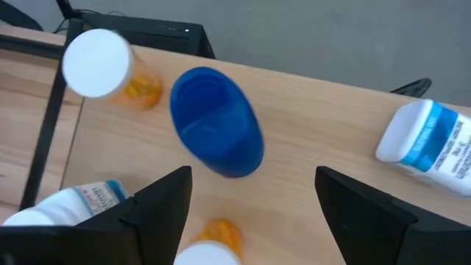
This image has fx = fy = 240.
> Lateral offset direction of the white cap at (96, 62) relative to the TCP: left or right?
left
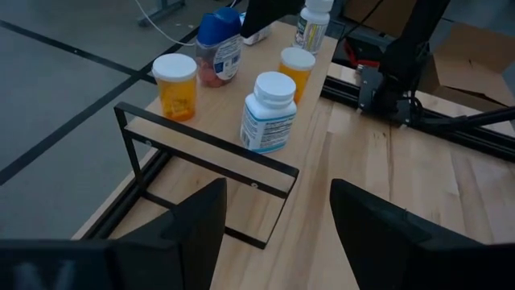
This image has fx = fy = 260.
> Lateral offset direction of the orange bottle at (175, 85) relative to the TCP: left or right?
left
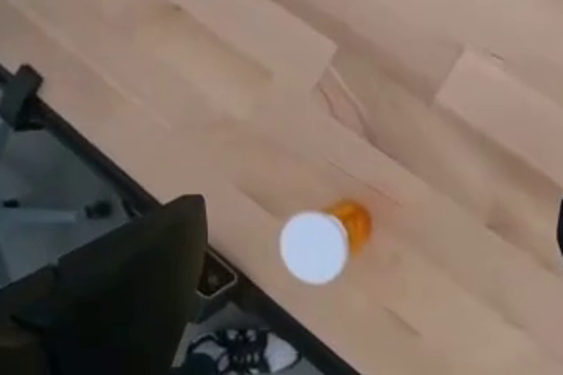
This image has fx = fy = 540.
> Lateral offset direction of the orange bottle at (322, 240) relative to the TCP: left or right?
left
